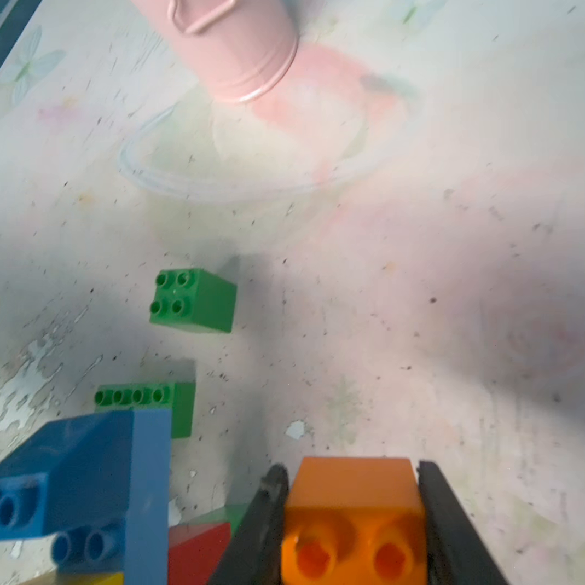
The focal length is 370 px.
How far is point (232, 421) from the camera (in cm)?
23.5
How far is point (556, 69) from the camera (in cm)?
23.7
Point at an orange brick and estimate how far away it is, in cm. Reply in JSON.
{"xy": [355, 533], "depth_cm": 7.2}
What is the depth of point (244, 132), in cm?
30.8
